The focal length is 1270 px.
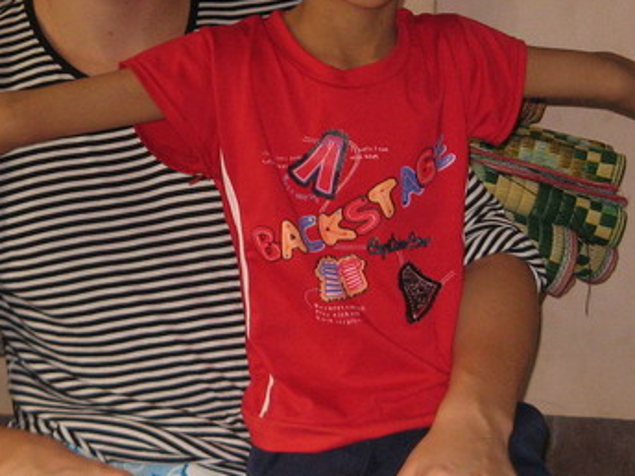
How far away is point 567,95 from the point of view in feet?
4.80

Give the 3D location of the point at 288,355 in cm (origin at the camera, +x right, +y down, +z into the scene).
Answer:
(-3, 12, 127)

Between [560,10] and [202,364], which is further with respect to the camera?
[560,10]

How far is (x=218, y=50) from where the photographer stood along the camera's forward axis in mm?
1325

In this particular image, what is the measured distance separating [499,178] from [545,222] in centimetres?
10

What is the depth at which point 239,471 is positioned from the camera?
132cm

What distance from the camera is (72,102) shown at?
4.13 feet

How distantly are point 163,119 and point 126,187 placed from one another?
0.11 metres

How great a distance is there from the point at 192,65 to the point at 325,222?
212mm

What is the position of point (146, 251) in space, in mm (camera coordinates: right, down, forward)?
(-184, 15, 1364)

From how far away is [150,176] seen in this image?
1376 mm

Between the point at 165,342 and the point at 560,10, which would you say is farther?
the point at 560,10

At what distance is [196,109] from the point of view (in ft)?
4.24

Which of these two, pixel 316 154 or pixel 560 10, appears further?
pixel 560 10

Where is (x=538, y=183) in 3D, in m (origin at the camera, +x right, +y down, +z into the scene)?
(0.36, -0.09, 2.10)

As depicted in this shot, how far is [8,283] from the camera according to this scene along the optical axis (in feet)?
4.47

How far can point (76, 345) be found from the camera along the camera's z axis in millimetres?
1347

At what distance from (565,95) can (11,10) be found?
645 mm

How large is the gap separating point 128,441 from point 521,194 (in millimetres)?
961

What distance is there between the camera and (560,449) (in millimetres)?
2715

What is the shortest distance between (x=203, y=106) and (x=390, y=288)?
0.27 m
